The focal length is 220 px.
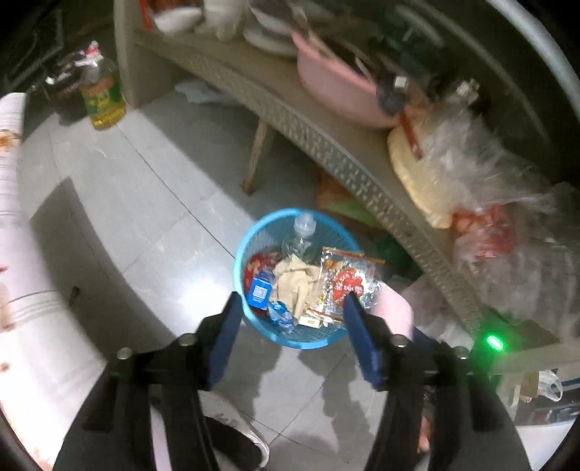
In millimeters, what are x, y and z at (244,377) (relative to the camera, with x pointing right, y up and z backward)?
(-110, -328, -464)

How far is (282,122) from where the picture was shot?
13.12 inches

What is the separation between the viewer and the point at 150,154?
577 millimetres

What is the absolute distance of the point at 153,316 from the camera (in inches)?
17.87

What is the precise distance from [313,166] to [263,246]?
1.317 feet

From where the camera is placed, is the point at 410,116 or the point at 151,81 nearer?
the point at 410,116

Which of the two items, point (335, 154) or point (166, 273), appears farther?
point (166, 273)

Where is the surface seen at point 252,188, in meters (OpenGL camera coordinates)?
(-0.105, 0.155, -0.612)

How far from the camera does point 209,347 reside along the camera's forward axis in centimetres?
7.5

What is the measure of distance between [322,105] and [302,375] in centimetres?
60.8

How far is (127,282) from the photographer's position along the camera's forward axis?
454 mm

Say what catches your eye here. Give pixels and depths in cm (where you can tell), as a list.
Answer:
- pink basin (337,94): 27.7 cm
- white shoe (237,425)
- wicker shelf (326,145): 31.4 cm
- red label (348,283)
- oil bottle (103,98)
- plastic bottle (303,228): 39.9 cm

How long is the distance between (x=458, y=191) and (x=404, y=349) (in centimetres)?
28.4

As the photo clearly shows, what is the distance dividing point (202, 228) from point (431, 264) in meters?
0.542

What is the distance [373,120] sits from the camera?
0.304 meters

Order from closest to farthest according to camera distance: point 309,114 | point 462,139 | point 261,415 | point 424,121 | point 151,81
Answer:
point 462,139 → point 424,121 → point 309,114 → point 261,415 → point 151,81

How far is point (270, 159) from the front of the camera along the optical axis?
2.272 ft

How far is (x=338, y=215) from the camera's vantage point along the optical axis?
0.618 meters
